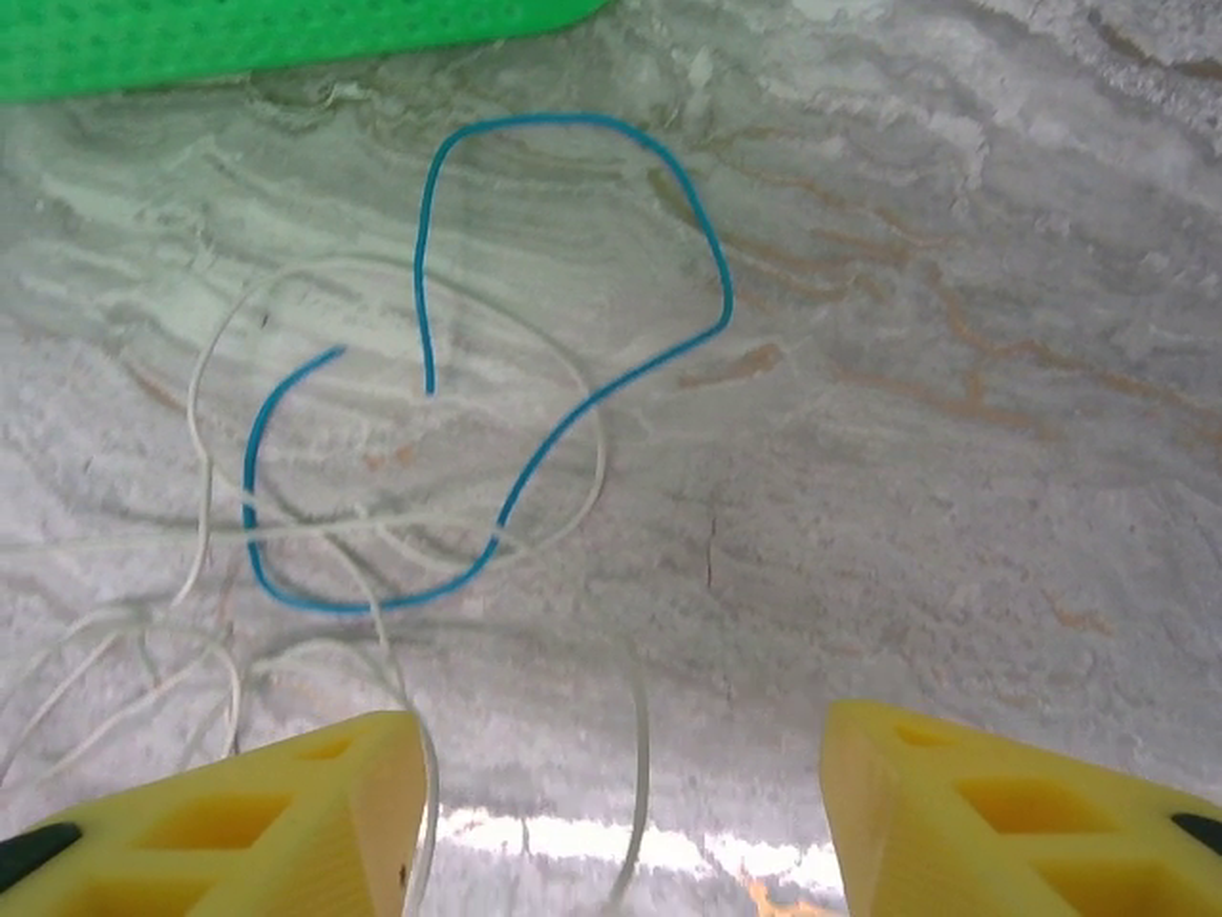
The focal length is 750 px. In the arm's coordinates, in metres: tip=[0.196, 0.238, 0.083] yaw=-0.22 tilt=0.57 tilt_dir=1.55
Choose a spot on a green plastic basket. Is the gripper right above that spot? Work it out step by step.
Green plastic basket: at (62, 46)
Going straight down, the gripper lands at: (660, 658)
Gap right in the image ~ -0.119 m
Gap up in the image ~ 0.129 m
Image right, in the arm's axes = (cos(yaw), sin(yaw)) = (cos(-0.22), sin(-0.22)) = (0.976, -0.218)
Image up, in the arm's axes = (-sin(yaw), cos(yaw)) = (0.218, 0.976)
Move = gap right * image right + gap up * image up = -0.119 * (0.976, -0.218) + 0.129 * (0.218, 0.976) = (-0.088, 0.152) m
Target = tip + move = (0.196, 0.238) + (-0.088, 0.152) = (0.108, 0.390) m
Distance to move = sqrt((-0.088)**2 + 0.152**2) = 0.176 m
Lined up (within 0.02 m)? 0.176 >= 0.02, so no
